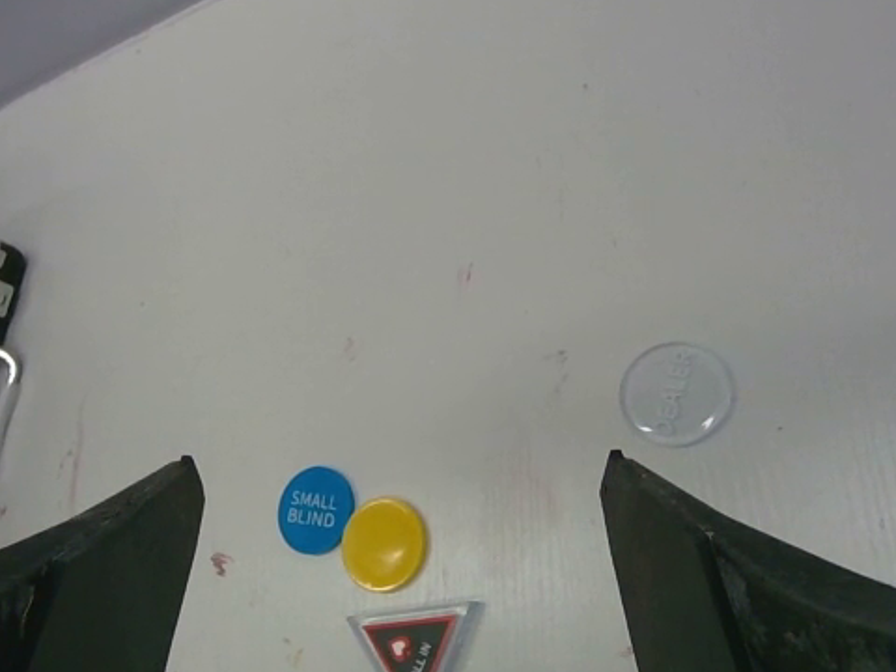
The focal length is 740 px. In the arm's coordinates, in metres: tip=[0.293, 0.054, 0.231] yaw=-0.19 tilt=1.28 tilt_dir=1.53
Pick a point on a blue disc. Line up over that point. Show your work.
Blue disc: pixel (314, 510)
Spot straight below the gripper: (642, 576)
Error right in the image ≈ -0.178 m
Error up in the image ≈ 0.047 m
Image right, in the arm's axes = (cos(yaw), sin(yaw)) = (cos(-0.19), sin(-0.19)) = (0.982, -0.189)
Image up, in the arm's axes = (-sin(yaw), cos(yaw)) = (0.189, 0.982)
Move = error right × image right + error up × image up = -0.178 × (0.982, -0.189) + 0.047 × (0.189, 0.982) = (-0.166, 0.080) m
New position = tip + move = (0.293, 0.054) + (-0.166, 0.080) = (0.127, 0.134) m
Distance to move = √((-0.166)² + 0.080²) = 0.184 m
Already lined up (within 0.02 m)? 0.184 ≥ 0.02, so no
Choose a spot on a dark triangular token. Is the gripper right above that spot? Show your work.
Dark triangular token: pixel (413, 643)
Spot straight below the gripper: (642, 576)
Error right in the image ≈ -0.114 m
Error up in the image ≈ -0.025 m
Image right, in the arm's axes = (cos(yaw), sin(yaw)) = (cos(-0.19), sin(-0.19)) = (0.982, -0.189)
Image up, in the arm's axes = (-sin(yaw), cos(yaw)) = (0.189, 0.982)
Move = error right × image right + error up × image up = -0.114 × (0.982, -0.189) + (-0.025) × (0.189, 0.982) = (-0.117, -0.003) m
New position = tip + move = (0.293, 0.054) + (-0.117, -0.003) = (0.176, 0.051) m
Distance to move = √((-0.117)² + (-0.003)²) = 0.117 m
Lined up (within 0.02 m)? 0.117 ≥ 0.02, so no
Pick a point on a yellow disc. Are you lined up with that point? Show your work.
Yellow disc: pixel (387, 544)
Spot straight below the gripper: (642, 576)
Error right in the image ≈ -0.131 m
Error up in the image ≈ 0.025 m
Image right, in the arm's axes = (cos(yaw), sin(yaw)) = (cos(-0.19), sin(-0.19)) = (0.982, -0.189)
Image up, in the arm's axes = (-sin(yaw), cos(yaw)) = (0.189, 0.982)
Move = error right × image right + error up × image up = -0.131 × (0.982, -0.189) + 0.025 × (0.189, 0.982) = (-0.124, 0.049) m
New position = tip + move = (0.293, 0.054) + (-0.124, 0.049) = (0.169, 0.103) m
Distance to move = √((-0.124)² + 0.049²) = 0.133 m
Lined up (within 0.02 m)? 0.133 ≥ 0.02, so no
